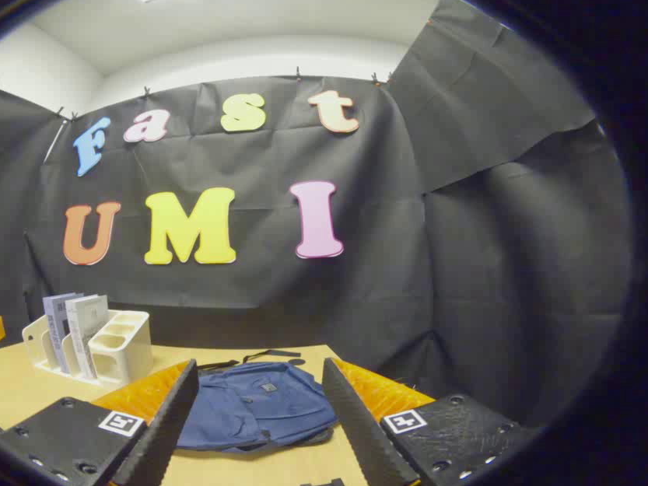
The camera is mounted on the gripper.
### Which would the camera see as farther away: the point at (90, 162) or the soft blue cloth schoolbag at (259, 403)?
The point at (90, 162).

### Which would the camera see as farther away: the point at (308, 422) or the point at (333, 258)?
The point at (333, 258).

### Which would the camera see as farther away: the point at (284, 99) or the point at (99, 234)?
The point at (284, 99).

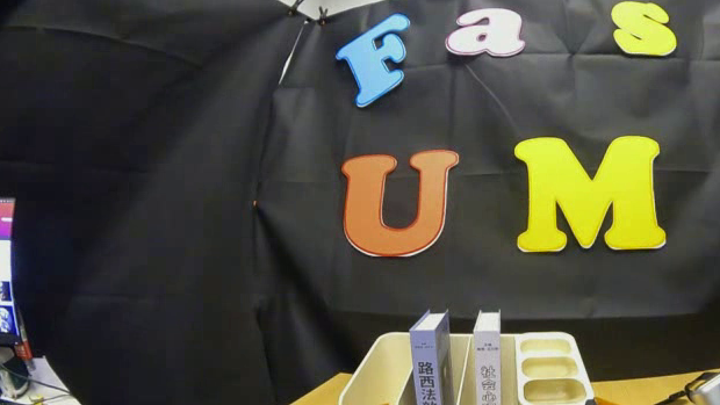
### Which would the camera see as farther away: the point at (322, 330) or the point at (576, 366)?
The point at (322, 330).

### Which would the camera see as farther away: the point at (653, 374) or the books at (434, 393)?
The point at (653, 374).

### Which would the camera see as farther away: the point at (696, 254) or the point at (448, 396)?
The point at (696, 254).

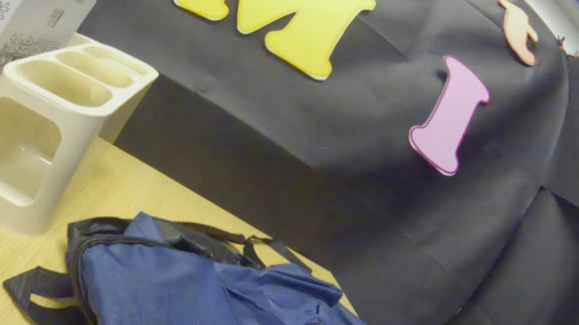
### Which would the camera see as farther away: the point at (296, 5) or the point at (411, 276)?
The point at (411, 276).

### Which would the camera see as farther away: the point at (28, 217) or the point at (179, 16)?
The point at (179, 16).

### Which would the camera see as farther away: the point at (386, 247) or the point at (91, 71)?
The point at (386, 247).

